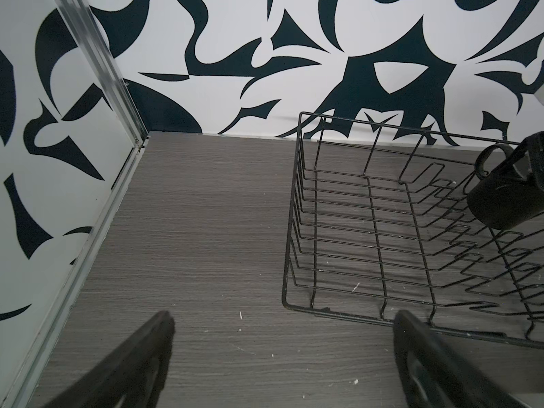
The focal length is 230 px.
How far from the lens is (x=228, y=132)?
1.813 ft

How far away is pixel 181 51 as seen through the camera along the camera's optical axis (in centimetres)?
41.9

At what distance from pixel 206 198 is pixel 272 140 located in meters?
0.22

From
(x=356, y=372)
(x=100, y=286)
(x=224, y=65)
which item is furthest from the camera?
(x=224, y=65)

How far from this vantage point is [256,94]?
48.6cm

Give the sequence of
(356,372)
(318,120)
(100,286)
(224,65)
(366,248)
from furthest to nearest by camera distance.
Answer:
(318,120) > (224,65) > (366,248) > (100,286) > (356,372)

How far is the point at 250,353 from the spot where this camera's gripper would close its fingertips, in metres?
0.26

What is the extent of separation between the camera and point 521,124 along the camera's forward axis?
56.4 centimetres

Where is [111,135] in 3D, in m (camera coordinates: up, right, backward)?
(0.132, -0.324, -0.466)

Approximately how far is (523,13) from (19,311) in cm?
91.9

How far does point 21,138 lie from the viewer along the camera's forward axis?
1.007 ft

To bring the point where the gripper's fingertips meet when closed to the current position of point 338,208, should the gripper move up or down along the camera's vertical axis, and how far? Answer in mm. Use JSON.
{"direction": "up", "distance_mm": 40}

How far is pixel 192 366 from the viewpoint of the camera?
0.30 meters

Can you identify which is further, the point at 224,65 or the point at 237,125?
the point at 237,125

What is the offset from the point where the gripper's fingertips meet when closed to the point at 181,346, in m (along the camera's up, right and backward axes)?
(-0.128, -0.122, -0.211)

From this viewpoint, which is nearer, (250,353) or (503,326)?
(250,353)

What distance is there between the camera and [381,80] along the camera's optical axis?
46.9 cm

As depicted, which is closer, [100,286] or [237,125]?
[100,286]

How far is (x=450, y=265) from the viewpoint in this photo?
0.39m

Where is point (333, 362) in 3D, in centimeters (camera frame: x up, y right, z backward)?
(-20.0, 8.4, -31.1)

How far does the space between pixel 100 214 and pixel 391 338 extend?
1.754 ft

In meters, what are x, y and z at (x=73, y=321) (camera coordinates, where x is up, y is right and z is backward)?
(-0.146, -0.264, -0.316)

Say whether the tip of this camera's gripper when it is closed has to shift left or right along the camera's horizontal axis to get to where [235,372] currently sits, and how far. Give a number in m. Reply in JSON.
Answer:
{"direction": "left", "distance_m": 0.049}

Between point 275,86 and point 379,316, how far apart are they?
0.44m

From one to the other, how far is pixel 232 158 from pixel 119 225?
0.24 m

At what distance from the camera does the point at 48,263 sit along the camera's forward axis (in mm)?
348

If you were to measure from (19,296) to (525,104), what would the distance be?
102.9cm
